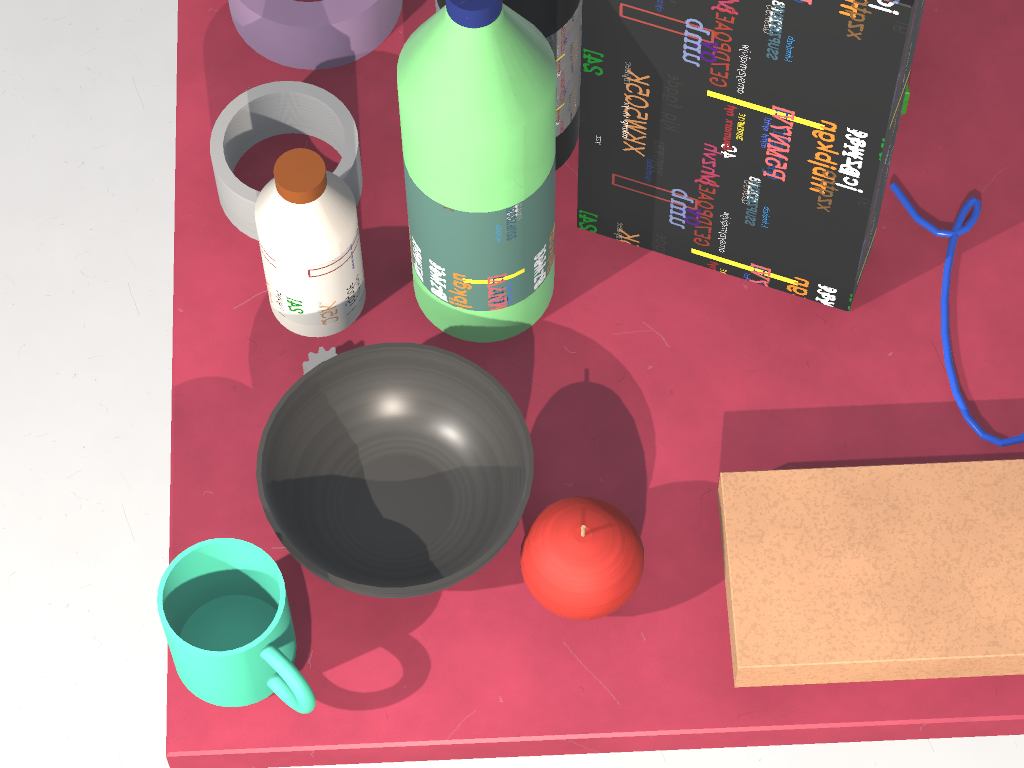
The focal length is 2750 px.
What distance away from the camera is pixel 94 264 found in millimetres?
2688

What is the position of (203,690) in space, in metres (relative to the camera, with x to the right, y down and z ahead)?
(-0.177, 0.175, 1.572)

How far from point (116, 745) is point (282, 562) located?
88.5 centimetres

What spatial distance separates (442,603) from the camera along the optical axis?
161.6 cm

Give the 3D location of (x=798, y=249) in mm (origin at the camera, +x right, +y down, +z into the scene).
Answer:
(173, -81, 1660)

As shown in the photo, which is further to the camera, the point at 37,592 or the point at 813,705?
the point at 37,592

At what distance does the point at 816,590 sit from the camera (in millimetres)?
1583

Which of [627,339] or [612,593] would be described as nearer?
[612,593]

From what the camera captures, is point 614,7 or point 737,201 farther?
point 737,201

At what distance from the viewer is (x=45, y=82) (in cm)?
278.7

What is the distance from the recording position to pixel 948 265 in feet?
5.620

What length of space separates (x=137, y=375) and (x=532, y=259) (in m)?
1.070

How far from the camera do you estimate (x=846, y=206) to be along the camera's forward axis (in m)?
1.600

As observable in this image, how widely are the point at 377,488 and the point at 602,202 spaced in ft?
0.745

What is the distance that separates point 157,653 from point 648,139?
1047 millimetres

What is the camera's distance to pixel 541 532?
5.156 feet

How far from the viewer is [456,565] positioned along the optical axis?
160.8 centimetres
